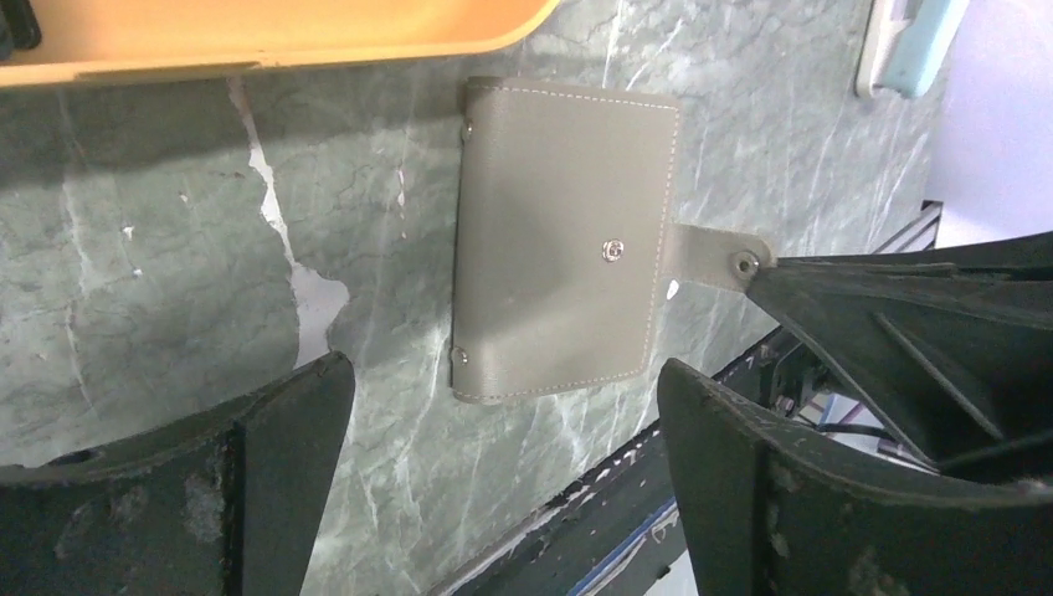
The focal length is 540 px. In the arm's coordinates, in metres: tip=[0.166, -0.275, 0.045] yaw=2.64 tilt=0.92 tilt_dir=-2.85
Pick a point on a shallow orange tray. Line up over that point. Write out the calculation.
Shallow orange tray: pixel (114, 40)
Where the gripper would land: (425, 328)
Offset right in the picture ≈ -0.072 m
Offset up in the picture ≈ 0.078 m
Picture right, in the arm's axes = (cos(yaw), sin(yaw)) = (cos(2.64), sin(2.64)) = (-0.877, 0.481)
Picture up, in the arm's axes = (-sin(yaw), cos(yaw)) = (-0.481, -0.877)
Move = offset right · picture right + offset up · picture up = -0.072 · (-0.877, 0.481) + 0.078 · (-0.481, -0.877) = (0.026, -0.103) m
New position = tip + move = (0.166, -0.275) + (0.026, -0.103) = (0.192, -0.378) m
Distance to move = √(0.026² + (-0.103)²) = 0.106 m
Lined up to begin with (within 0.02 m)? 0.106 ≥ 0.02, so no
